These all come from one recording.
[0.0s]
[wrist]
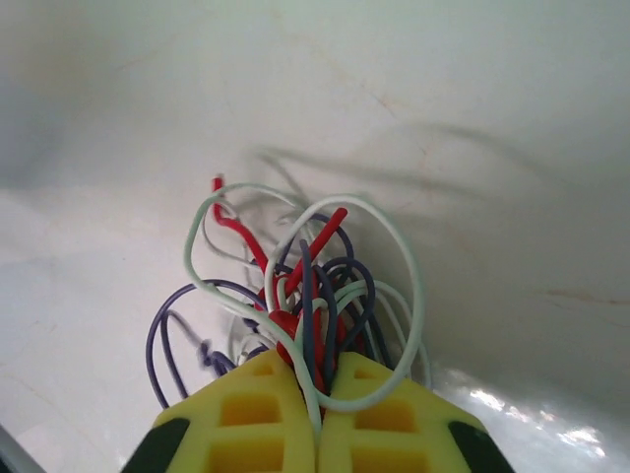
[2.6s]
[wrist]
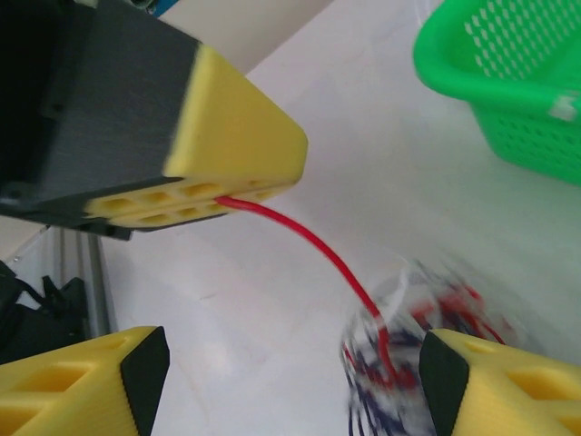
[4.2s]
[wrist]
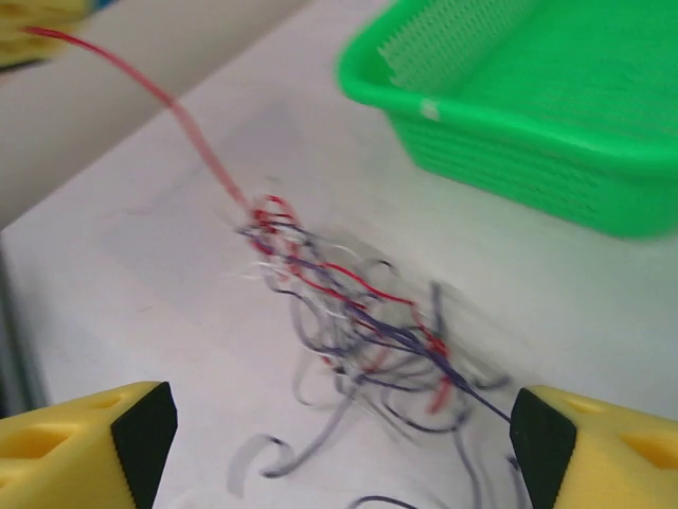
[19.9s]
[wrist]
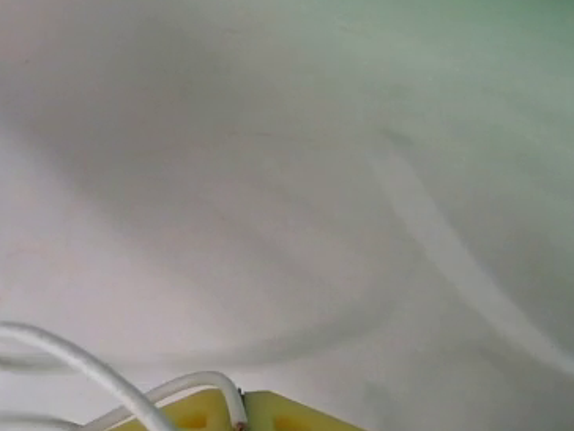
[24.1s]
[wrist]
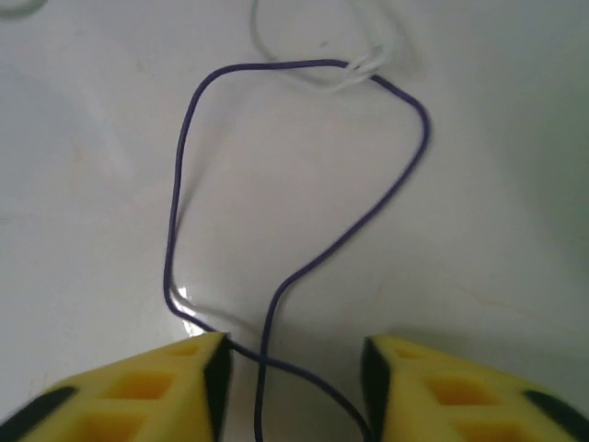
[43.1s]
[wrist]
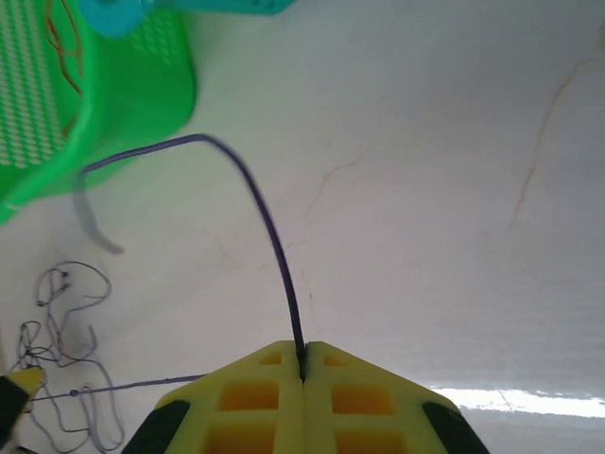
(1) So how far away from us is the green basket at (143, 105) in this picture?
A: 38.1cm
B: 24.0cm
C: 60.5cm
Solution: B: 24.0cm
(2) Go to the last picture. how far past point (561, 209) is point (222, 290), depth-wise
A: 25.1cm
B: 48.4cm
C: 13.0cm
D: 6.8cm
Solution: C: 13.0cm
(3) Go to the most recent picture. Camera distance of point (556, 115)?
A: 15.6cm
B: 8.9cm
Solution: A: 15.6cm
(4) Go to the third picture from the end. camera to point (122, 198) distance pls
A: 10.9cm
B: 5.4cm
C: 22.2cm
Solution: C: 22.2cm
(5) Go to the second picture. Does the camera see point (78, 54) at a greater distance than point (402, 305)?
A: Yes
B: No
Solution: B: No
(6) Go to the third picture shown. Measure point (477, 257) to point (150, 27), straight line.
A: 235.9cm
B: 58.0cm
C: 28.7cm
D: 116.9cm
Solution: B: 58.0cm
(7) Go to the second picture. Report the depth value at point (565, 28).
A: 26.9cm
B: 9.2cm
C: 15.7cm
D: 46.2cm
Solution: A: 26.9cm
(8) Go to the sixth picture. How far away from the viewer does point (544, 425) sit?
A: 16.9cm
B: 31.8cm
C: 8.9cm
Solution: A: 16.9cm
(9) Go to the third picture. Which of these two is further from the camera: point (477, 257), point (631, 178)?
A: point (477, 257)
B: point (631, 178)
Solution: A: point (477, 257)
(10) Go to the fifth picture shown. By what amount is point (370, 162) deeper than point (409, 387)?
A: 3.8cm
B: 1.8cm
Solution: A: 3.8cm
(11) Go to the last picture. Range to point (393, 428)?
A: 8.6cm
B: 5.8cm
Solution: B: 5.8cm
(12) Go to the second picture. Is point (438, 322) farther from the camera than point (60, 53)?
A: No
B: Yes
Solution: B: Yes
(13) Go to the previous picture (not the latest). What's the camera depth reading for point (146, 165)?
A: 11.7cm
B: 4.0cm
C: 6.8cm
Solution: A: 11.7cm
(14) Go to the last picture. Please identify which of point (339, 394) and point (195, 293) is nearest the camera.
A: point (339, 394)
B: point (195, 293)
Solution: A: point (339, 394)
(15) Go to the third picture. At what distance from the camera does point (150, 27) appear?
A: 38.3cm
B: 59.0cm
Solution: B: 59.0cm
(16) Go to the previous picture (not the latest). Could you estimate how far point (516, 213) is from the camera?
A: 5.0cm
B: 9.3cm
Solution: B: 9.3cm
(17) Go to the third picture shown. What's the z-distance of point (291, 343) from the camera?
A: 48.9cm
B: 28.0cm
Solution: B: 28.0cm
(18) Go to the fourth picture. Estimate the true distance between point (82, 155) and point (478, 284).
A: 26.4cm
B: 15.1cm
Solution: B: 15.1cm
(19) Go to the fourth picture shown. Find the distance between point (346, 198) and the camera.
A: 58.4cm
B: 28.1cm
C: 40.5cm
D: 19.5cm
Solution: D: 19.5cm
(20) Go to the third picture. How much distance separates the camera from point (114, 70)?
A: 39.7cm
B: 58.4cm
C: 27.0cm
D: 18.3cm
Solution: B: 58.4cm
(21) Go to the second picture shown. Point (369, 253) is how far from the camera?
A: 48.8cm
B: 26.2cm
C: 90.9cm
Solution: B: 26.2cm
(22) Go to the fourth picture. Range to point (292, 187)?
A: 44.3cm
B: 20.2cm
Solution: B: 20.2cm
